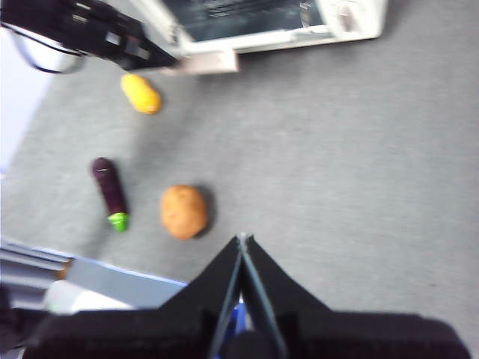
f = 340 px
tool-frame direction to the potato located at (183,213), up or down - down
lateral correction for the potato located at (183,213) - left
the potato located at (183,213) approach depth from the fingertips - 31.6 cm
